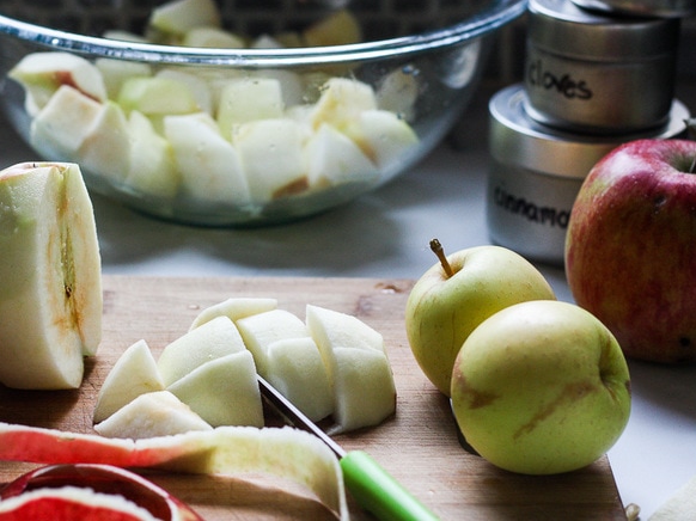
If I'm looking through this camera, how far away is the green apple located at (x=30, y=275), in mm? 576 millimetres.
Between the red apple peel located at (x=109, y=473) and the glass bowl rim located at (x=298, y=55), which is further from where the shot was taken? The glass bowl rim.
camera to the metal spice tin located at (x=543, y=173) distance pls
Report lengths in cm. 67.8 centimetres.
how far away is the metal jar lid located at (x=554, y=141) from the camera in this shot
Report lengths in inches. 26.4 inches.
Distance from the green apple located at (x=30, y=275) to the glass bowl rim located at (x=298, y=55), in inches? 5.9 inches.
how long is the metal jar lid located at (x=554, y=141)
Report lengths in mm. 77 millimetres.
